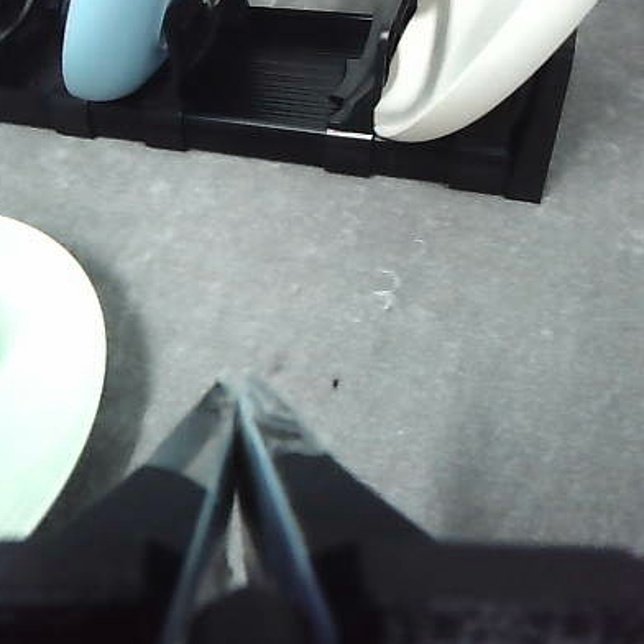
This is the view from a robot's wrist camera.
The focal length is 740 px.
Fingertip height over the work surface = 13.8 cm
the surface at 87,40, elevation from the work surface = 9.2 cm
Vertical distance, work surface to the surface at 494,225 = 0.0 cm
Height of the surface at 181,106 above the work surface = 2.6 cm
